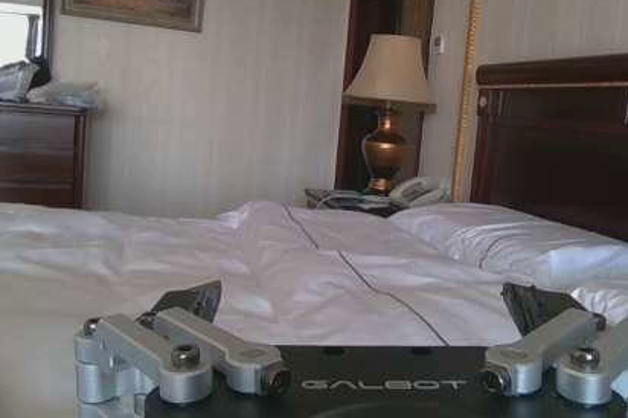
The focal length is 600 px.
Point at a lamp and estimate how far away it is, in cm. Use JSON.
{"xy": [390, 77], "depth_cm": 262.1}
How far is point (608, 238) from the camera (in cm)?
161.7
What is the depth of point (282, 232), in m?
1.481
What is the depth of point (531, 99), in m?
2.073
